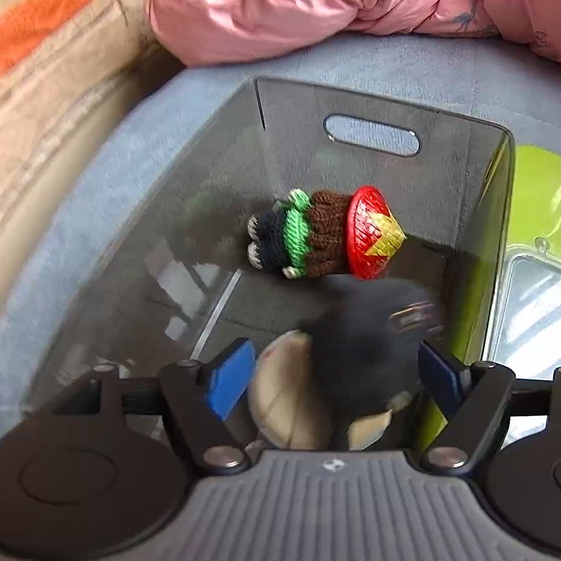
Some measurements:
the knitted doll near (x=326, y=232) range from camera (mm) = 303
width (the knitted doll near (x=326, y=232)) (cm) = 6.9
